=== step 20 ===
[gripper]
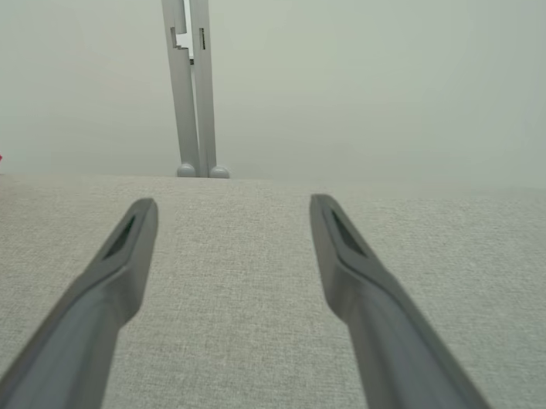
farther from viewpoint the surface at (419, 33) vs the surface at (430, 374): The surface at (419, 33)
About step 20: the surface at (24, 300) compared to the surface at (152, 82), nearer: The surface at (24, 300)
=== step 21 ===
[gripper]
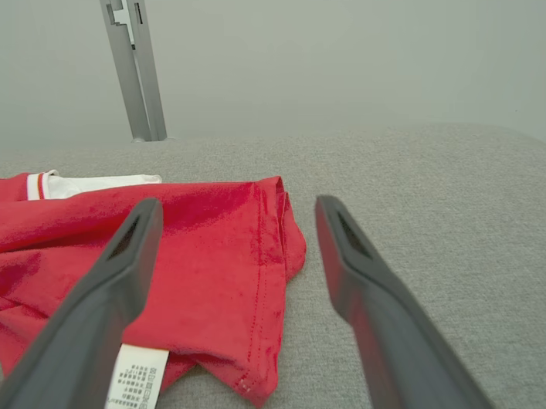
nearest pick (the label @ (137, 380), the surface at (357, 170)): The label @ (137, 380)
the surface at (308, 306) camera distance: 24.3 cm
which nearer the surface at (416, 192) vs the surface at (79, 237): The surface at (79, 237)
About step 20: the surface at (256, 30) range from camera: 62.9 cm
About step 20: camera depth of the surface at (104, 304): 7.3 cm
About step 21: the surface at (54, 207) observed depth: 23.9 cm
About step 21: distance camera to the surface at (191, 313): 21.4 cm
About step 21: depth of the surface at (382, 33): 71.6 cm
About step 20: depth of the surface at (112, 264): 8.1 cm
